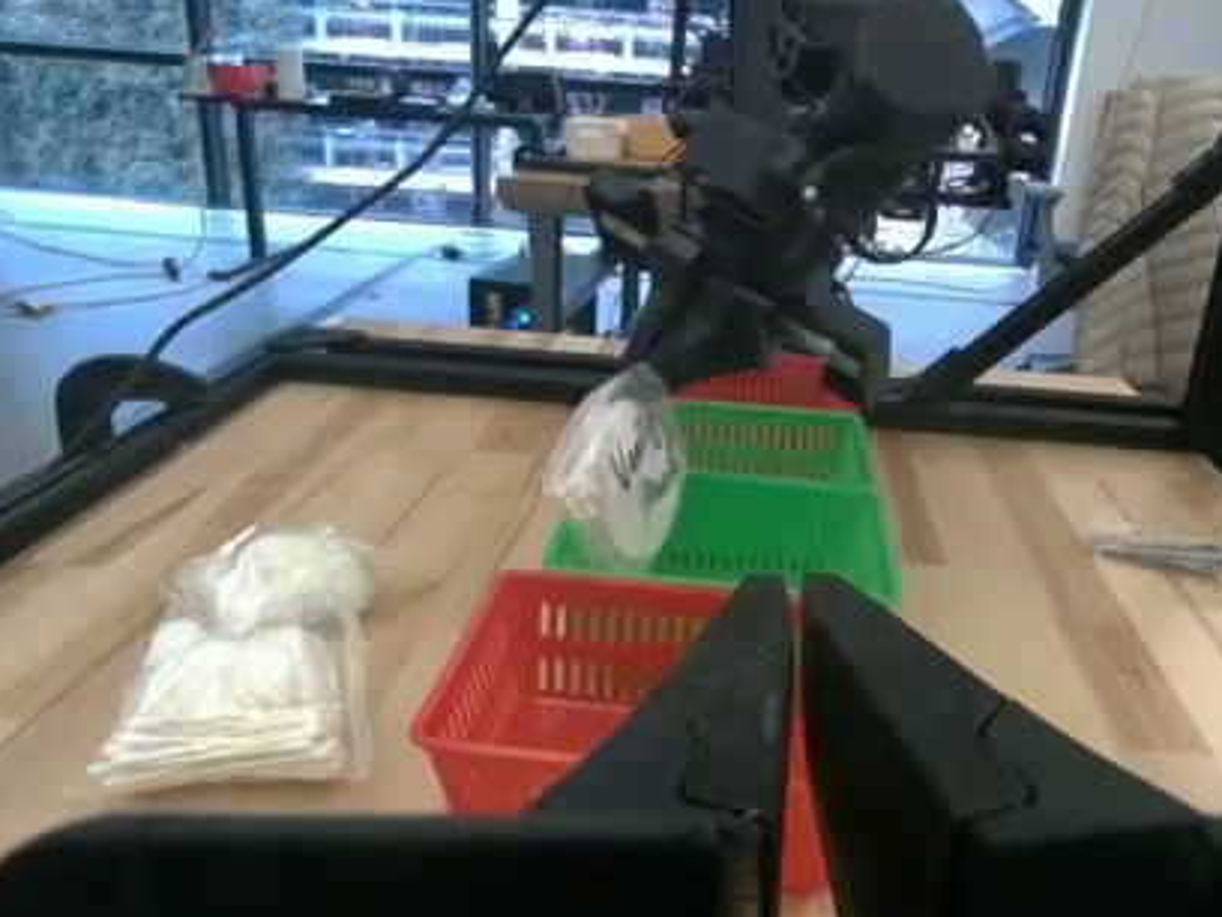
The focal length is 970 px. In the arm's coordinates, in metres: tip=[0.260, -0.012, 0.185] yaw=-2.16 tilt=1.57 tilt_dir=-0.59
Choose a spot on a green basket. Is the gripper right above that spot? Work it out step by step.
Green basket: at (786, 528)
Where the gripper would land: below the image
Offset right in the image ~ 0.033 m
Offset up in the image ~ 0.366 m
Image right, in the arm's axes = (cos(yaw), sin(yaw)) = (cos(-2.16), sin(-2.16)) = (-0.556, -0.831)
Image up, in the arm's axes = (-sin(yaw), cos(yaw)) = (0.831, -0.556)
Move = offset right * image right + offset up * image up = 0.033 * (-0.556, -0.831) + 0.366 * (0.831, -0.556) = (0.286, -0.231) m
Goal = tip + move = (0.260, -0.012) + (0.286, -0.231) = (0.546, -0.243) m
Distance to move = sqrt(0.286**2 + (-0.231)**2) = 0.368 m
Lined up (within 0.02 m)? 0.368 >= 0.02, so no
